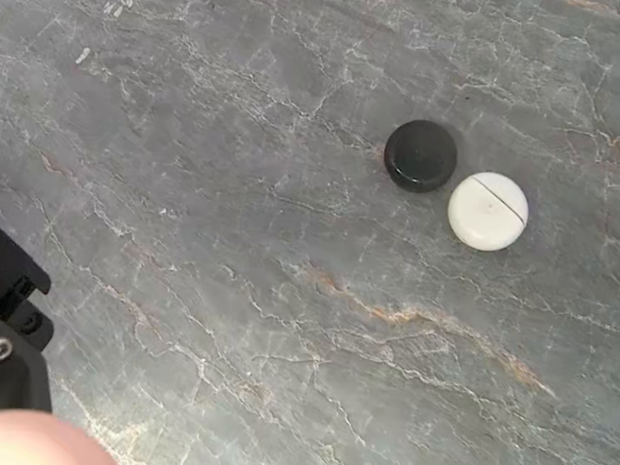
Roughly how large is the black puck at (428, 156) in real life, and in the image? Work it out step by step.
Real size ≈ 5.1 cm
Edges: (383, 156), (457, 156)
Size in pixels = 457 − 383 = 74 px
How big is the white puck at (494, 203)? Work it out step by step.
Real size ≈ 5.1 cm
Edges: (459, 239), (515, 183)
Size in pixels = √((515 − 459)² + (239 − 183)²) = 79 px
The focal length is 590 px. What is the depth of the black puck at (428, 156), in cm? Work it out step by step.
Depth = focal length × real size ÷ size in pixels = 590 × 5.1 ÷ 74 = 40.7 cm
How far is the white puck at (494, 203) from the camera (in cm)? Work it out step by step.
Depth = focal length × real size ÷ size in pixels = 590 × 5.1 ÷ 79 = 38.1 cm
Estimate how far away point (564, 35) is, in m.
0.431
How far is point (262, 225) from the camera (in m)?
0.435
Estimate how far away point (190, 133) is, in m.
0.468
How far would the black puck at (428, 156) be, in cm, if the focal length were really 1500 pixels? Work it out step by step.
Depth = focal length × real size ÷ size in pixels = 1500 × 5.1 ÷ 74 = 103.4 cm
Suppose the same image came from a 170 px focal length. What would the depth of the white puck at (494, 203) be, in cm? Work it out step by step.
Depth = focal length × real size ÷ size in pixels = 170 × 5.1 ÷ 79 = 11.0 cm
